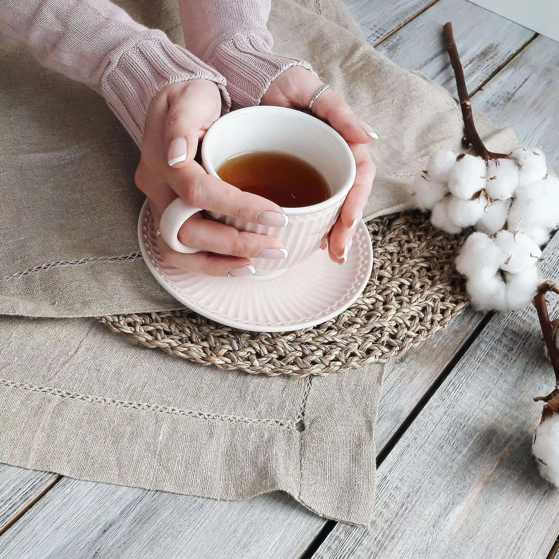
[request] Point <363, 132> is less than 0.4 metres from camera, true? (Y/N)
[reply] N.
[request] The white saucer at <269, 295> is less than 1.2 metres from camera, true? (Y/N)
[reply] Y.
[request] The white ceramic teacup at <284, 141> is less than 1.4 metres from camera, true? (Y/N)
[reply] Y.
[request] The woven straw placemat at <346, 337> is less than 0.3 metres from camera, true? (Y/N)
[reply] N.
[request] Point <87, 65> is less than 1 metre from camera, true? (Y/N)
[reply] Y.
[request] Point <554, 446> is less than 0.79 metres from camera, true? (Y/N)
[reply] Y.
